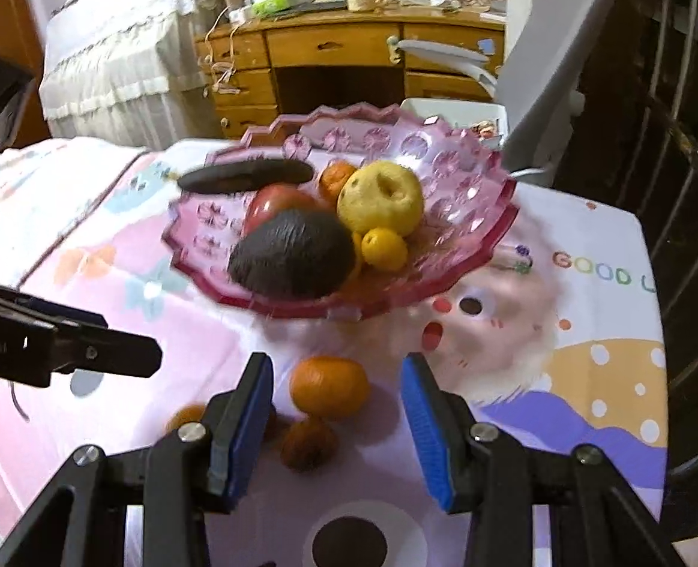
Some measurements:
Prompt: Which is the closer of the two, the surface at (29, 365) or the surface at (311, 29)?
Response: surface at (29, 365)

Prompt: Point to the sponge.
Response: Not in frame

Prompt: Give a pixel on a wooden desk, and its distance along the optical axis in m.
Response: (335, 45), 1.000 meters

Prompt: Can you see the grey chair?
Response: Yes

